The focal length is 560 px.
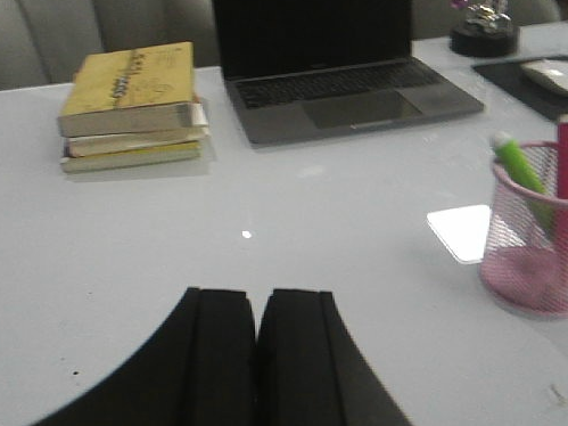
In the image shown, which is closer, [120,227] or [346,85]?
[120,227]

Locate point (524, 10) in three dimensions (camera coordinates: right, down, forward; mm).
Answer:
(453, -382, 1079)

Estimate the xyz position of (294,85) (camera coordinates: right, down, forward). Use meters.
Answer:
(0.014, -0.180, 0.792)

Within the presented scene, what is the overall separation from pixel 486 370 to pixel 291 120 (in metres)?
0.404

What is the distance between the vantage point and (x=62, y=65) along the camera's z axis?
1.078 meters

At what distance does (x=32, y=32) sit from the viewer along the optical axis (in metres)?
1.033

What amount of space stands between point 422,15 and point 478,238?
30.12 inches

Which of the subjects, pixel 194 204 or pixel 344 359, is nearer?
pixel 344 359

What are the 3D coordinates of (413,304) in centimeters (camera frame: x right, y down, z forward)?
(9.9, 7.0, 43.4)

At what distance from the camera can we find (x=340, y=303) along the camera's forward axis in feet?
1.426

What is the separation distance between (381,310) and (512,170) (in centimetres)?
13.9

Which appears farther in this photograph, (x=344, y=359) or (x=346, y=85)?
(x=346, y=85)

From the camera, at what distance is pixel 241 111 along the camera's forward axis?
2.373ft

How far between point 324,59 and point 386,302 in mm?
508

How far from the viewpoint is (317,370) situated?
0.089m

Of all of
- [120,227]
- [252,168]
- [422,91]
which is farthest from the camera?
[422,91]

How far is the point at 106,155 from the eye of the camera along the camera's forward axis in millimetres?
616

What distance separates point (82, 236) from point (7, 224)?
3.30 inches

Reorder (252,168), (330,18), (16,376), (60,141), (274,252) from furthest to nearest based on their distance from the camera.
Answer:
(330,18) > (60,141) > (252,168) > (274,252) > (16,376)

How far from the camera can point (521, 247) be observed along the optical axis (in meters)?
0.406

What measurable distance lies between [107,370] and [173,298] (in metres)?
0.079

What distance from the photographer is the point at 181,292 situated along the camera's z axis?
1.465 ft

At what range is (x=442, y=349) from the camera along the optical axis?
397mm
